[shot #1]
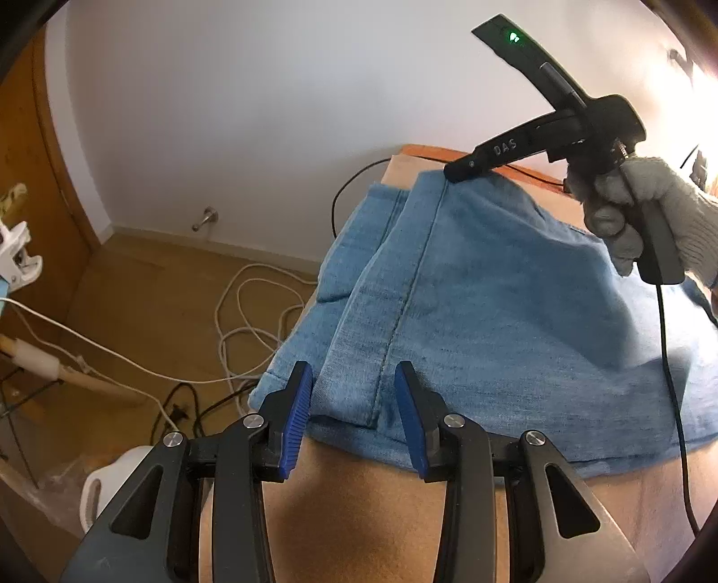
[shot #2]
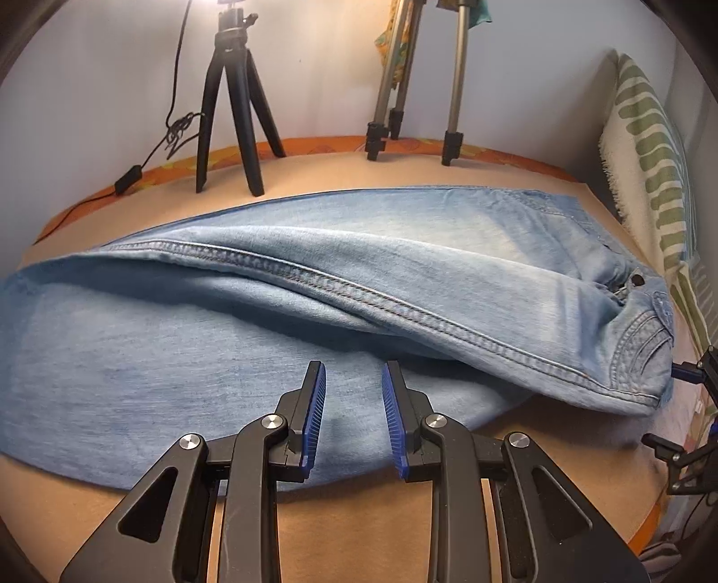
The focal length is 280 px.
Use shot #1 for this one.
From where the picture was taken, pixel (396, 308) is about 14.3 cm away.
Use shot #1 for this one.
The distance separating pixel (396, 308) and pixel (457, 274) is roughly 4.8 cm.
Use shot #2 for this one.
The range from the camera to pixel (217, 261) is 13.9 cm.
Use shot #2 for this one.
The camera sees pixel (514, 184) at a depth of 33.4 cm.
